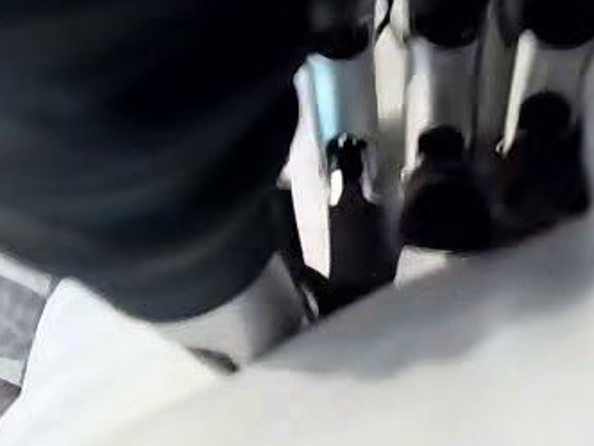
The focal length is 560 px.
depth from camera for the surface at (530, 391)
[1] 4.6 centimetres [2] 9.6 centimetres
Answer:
[2]
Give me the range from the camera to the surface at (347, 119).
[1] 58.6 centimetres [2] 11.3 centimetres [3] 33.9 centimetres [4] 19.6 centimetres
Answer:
[2]
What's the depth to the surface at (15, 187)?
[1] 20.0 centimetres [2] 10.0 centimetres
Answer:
[2]
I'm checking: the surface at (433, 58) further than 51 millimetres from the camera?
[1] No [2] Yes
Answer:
[2]
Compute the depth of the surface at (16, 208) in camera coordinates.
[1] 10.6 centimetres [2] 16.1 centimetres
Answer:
[1]
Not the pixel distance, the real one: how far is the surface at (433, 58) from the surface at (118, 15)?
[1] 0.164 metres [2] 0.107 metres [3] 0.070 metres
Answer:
[3]
